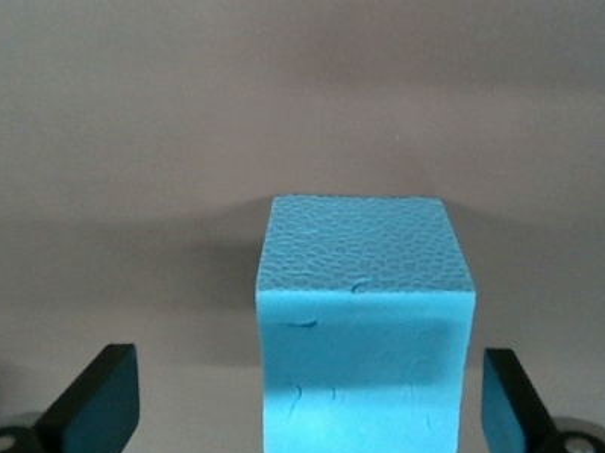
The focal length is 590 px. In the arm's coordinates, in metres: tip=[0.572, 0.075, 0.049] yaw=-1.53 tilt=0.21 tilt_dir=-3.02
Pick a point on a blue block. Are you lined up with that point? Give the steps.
Blue block: pixel (363, 335)
Spot straight below the gripper: (315, 361)
Gap right in the picture ≈ 0.013 m
Gap up in the picture ≈ 0.010 m
Picture right, in the arm's axes = (cos(yaw), sin(yaw)) = (cos(-1.53), sin(-1.53)) = (0.041, -0.999)
Picture up, in the arm's axes = (-sin(yaw), cos(yaw)) = (0.999, 0.041)
Move = gap right · picture right + gap up · picture up = 0.013 · (0.041, -0.999) + 0.010 · (0.999, 0.041) = (0.011, -0.013) m
Target = tip + move = (0.572, 0.075) + (0.011, -0.013) = (0.583, 0.062) m
Distance to move = √(0.011² + (-0.013)²) = 0.017 m
Lined up (within 0.02 m)? 0.017 < 0.02, so yes
